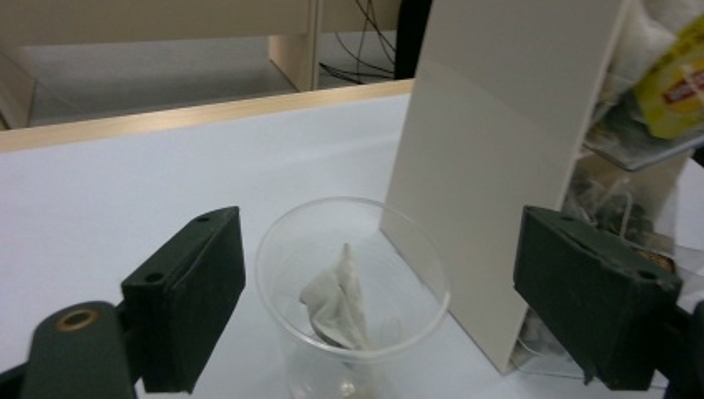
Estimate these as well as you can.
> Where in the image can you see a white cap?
No white cap in view, so I can't say.
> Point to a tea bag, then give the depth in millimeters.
(341, 300), 151 mm
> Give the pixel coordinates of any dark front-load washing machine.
I can't find the dark front-load washing machine in this picture.
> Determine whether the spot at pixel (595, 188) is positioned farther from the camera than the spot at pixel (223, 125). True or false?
false
